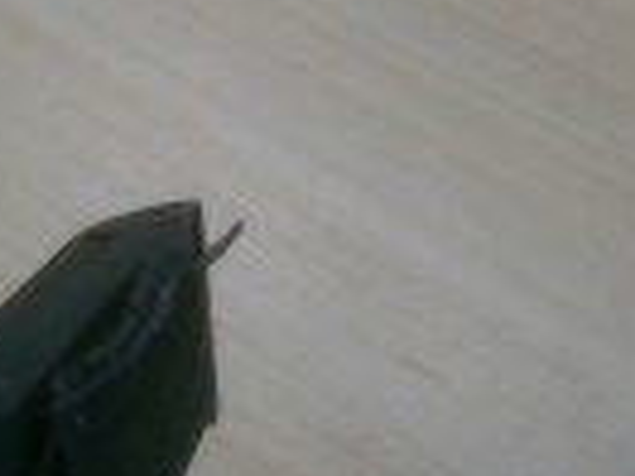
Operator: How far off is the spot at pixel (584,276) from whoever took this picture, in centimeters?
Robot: 14.2 centimetres.
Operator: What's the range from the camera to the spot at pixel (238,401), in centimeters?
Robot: 14.0 centimetres.
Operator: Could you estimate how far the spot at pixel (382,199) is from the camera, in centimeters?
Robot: 15.2 centimetres.
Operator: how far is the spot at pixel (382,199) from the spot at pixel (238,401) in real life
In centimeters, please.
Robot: 3.5 centimetres.
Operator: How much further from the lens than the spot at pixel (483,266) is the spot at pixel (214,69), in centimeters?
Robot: 2.3 centimetres.
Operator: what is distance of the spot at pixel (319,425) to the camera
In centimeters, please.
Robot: 13.7 centimetres.
